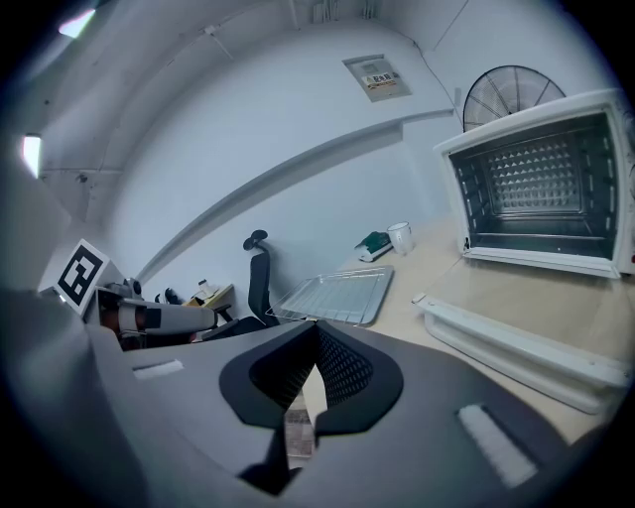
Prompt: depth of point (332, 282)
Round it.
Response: 0.5 m

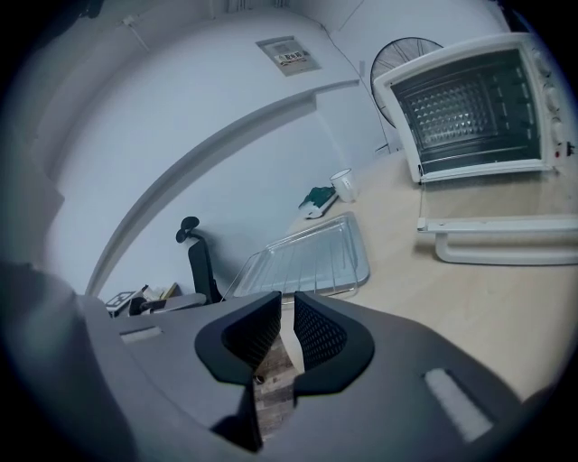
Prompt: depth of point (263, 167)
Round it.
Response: 1.1 m

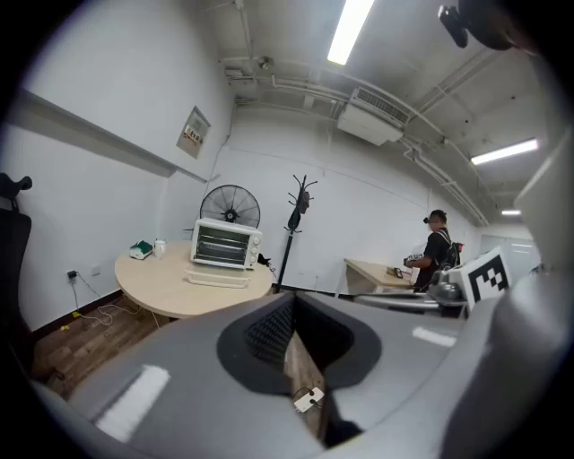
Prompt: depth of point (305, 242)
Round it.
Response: 2.1 m

